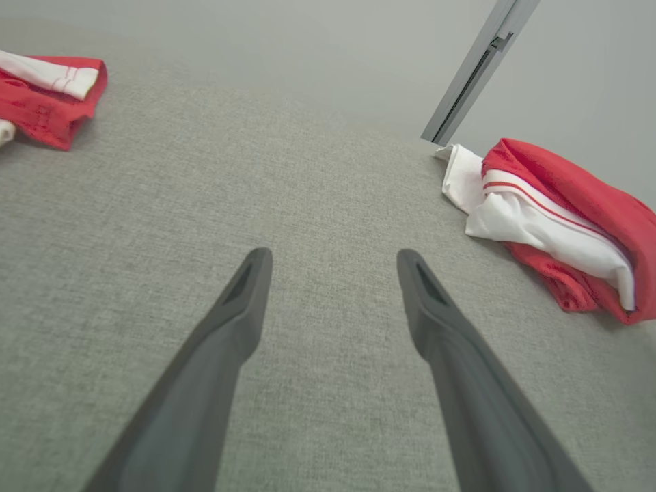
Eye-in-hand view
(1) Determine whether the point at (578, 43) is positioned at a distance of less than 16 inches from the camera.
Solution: no
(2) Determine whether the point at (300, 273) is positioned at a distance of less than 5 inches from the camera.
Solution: no
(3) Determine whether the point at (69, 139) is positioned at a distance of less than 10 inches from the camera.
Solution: yes
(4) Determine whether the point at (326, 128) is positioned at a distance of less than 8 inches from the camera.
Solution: no
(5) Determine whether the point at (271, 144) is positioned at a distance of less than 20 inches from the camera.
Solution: yes
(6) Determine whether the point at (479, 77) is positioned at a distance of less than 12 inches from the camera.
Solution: no
